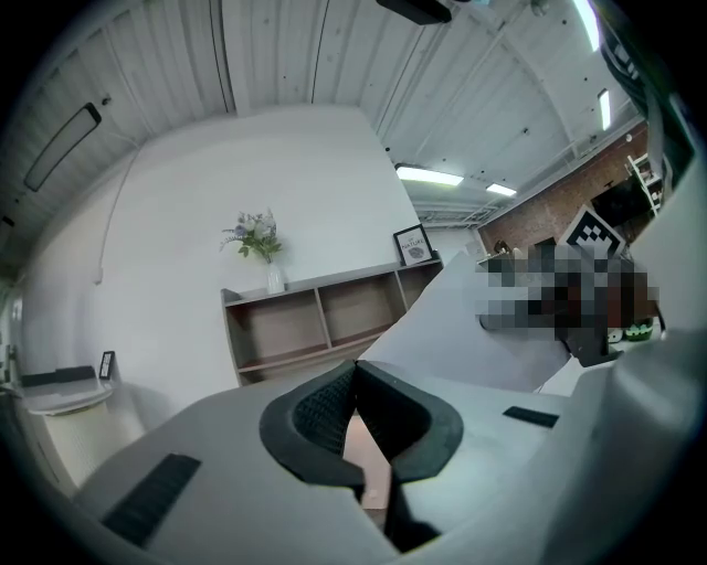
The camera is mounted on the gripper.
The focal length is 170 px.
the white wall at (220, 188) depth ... 69 cm.
